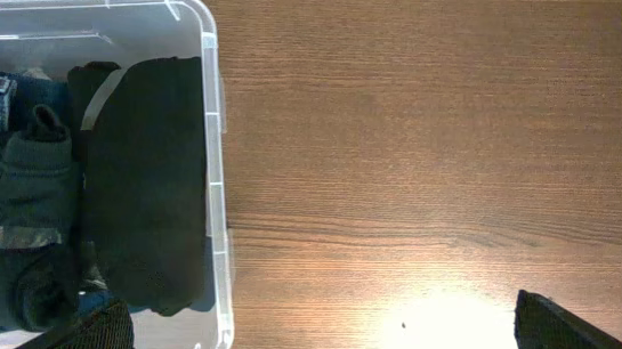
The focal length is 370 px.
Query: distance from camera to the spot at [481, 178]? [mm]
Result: 415 mm
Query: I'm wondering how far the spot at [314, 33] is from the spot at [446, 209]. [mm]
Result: 243 mm
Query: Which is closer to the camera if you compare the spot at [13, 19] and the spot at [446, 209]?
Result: the spot at [13, 19]
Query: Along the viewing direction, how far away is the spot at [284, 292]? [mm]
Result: 404 mm
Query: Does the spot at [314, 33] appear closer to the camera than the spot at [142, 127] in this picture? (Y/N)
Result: N
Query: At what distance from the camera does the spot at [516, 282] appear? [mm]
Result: 417 mm
